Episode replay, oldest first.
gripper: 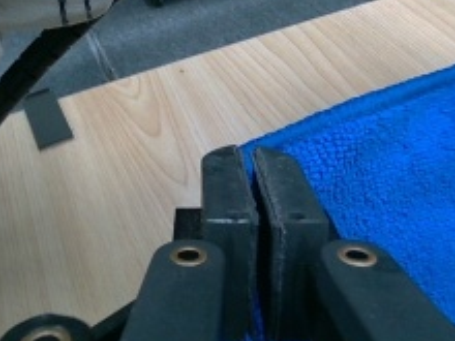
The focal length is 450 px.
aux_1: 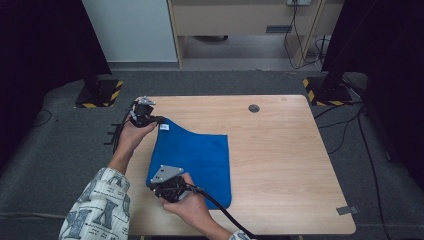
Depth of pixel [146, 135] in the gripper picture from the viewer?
25.9 centimeters

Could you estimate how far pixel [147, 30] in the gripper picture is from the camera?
137.0 centimeters

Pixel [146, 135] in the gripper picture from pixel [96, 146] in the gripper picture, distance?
2.9 centimeters

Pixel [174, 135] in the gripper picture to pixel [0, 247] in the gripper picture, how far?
10.8 centimeters

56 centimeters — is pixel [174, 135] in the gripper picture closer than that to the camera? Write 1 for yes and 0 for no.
1

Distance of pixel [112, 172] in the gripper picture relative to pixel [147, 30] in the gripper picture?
122.4 centimeters

